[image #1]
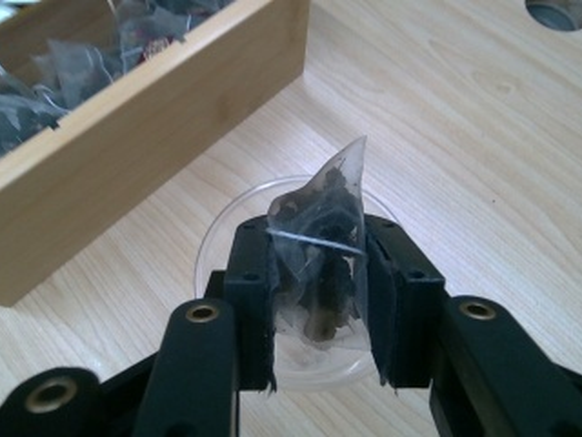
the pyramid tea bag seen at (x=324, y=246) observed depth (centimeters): 9.3
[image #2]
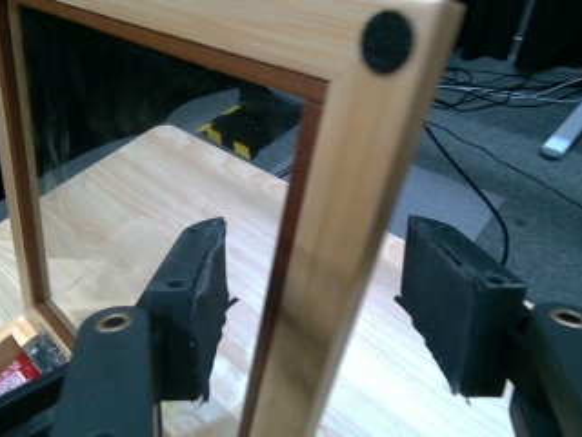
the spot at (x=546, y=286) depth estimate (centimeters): 106.2
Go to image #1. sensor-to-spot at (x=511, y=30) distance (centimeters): 29.9
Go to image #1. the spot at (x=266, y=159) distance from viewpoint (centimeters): 24.7
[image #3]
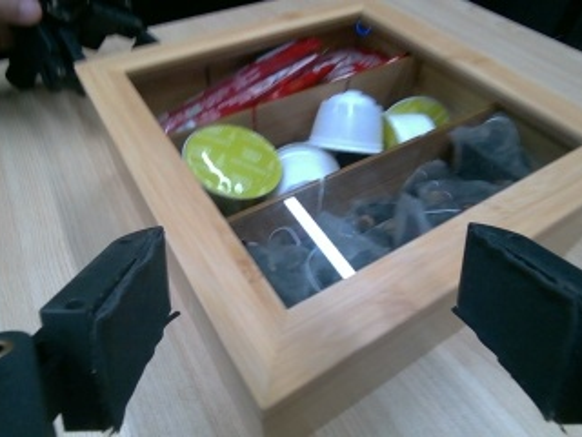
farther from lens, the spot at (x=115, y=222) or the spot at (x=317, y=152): spot at (x=115, y=222)
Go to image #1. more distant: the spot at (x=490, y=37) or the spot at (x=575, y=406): spot at (x=490, y=37)
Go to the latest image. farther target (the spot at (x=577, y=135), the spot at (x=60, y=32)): spot at (x=60, y=32)
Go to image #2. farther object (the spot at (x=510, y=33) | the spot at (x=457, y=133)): spot at (x=510, y=33)
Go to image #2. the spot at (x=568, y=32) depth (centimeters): 162.6
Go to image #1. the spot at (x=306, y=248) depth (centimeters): 9.4
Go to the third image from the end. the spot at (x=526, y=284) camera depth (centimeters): 22.3
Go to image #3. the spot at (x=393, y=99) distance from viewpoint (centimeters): 29.0
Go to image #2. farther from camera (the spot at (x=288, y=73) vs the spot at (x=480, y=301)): spot at (x=288, y=73)
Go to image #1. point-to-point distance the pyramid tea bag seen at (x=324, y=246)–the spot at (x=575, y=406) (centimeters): 5.4
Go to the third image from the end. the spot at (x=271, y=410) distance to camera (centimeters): 19.4
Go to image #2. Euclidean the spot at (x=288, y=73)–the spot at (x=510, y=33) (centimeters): 211.5
